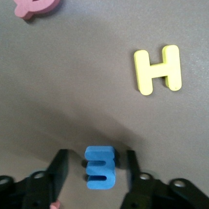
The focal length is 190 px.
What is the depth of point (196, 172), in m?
0.156
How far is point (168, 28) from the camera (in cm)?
12.9
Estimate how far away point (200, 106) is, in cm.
14.1
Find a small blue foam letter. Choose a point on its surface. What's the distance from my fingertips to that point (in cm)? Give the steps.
Where the fingertips would meet: pixel (96, 165), depth: about 16.4 cm
Small blue foam letter: pixel (99, 167), depth: about 15.0 cm
Forward = object depth - fingertip depth = 15.0 - 16.4 = -1.4 cm
Right of the fingertips: about 0.3 cm
Down from the fingertips: about -0.4 cm
Distance = sqrt(forward^2 + right^2 + down^2) = sqrt((-1.4)^2 + 0.3^2 + (-0.4)^2) = 1.5 cm
